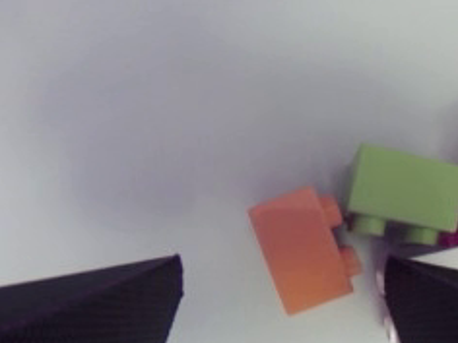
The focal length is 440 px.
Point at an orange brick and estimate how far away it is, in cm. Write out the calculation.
Position in the image: (313, 268)
Edges: (287, 195), (327, 300)
Size in pixels = √((327 − 287)² + (300 − 195)²) = 112 px
Actual size ≈ 3.0 cm
Distance from the camera = focal length × actual size ÷ size in pixels = 440 × 3.0 ÷ 112 = 11.8 cm
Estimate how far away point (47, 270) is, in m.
0.146
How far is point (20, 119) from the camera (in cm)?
15.9
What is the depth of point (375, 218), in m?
0.118
